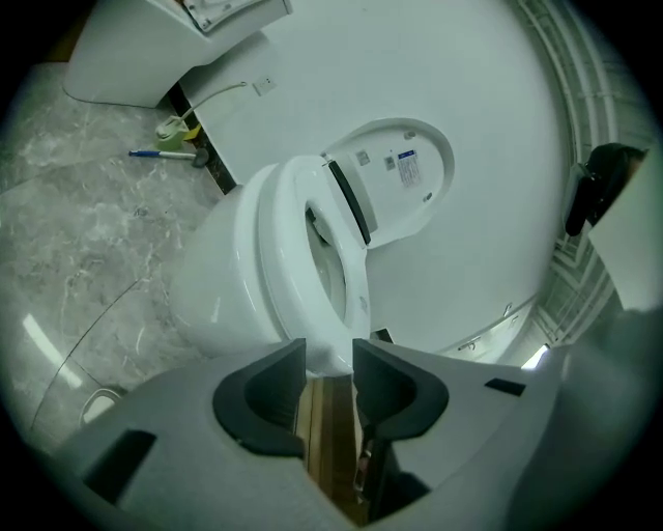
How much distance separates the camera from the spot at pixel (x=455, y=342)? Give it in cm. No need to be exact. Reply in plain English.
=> 133 centimetres.
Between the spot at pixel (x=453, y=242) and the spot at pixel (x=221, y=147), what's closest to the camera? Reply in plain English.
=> The spot at pixel (x=221, y=147), I think.
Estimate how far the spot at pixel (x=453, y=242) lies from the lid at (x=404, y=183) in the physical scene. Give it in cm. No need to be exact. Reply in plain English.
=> They're about 49 centimetres apart.
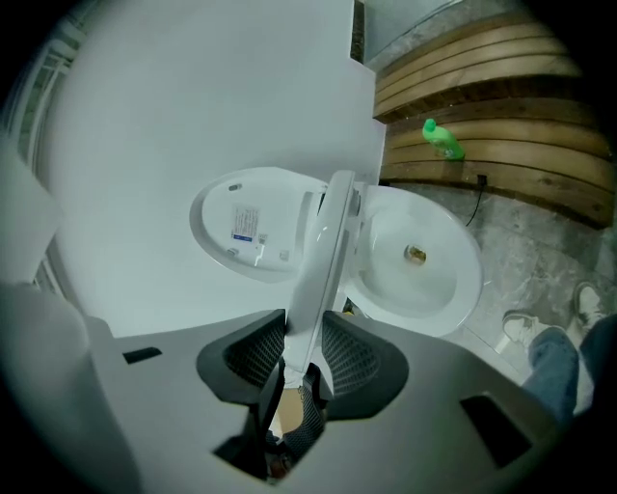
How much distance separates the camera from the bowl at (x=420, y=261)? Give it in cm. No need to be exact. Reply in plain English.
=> 48 centimetres.
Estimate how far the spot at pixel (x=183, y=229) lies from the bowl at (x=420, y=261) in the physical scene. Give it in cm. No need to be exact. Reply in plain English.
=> They're about 98 centimetres apart.
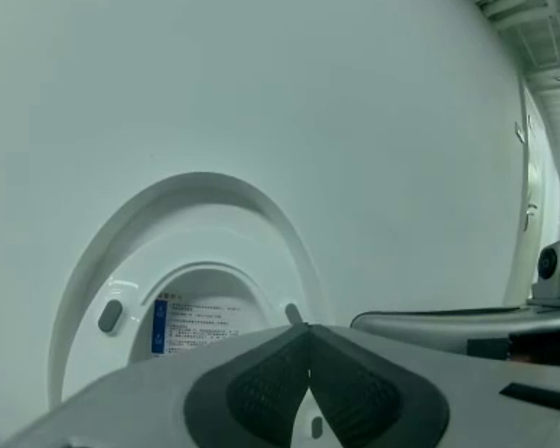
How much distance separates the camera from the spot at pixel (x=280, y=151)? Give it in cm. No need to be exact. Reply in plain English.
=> 37 centimetres.
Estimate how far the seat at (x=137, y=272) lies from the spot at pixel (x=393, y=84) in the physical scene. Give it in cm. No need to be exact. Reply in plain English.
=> They're about 67 centimetres apart.
